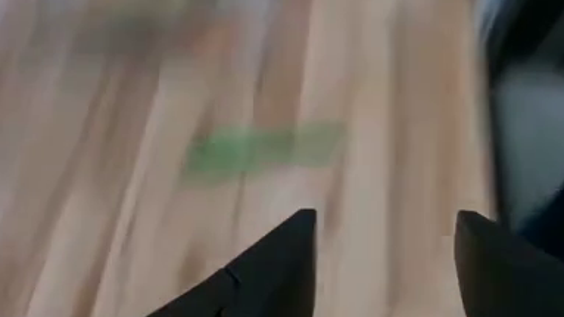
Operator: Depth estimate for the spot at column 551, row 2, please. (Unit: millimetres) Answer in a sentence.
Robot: From where the picture was taken, the spot at column 551, row 2 is about 588 millimetres away.
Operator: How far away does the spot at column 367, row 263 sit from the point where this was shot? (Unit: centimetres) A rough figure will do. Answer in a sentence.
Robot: In this image, the depth of the spot at column 367, row 263 is roughly 39 centimetres.
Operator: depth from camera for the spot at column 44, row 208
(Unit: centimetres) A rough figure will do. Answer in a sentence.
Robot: Relative to the camera, the spot at column 44, row 208 sits at a depth of 41 centimetres.
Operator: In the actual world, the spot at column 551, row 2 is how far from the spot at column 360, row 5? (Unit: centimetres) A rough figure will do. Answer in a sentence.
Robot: distance from the spot at column 551, row 2 to the spot at column 360, row 5 is roughly 28 centimetres
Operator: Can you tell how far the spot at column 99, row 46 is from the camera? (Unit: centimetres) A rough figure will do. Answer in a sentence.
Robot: The depth of the spot at column 99, row 46 is 49 centimetres.
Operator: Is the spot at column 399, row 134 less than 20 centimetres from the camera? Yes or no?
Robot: No.
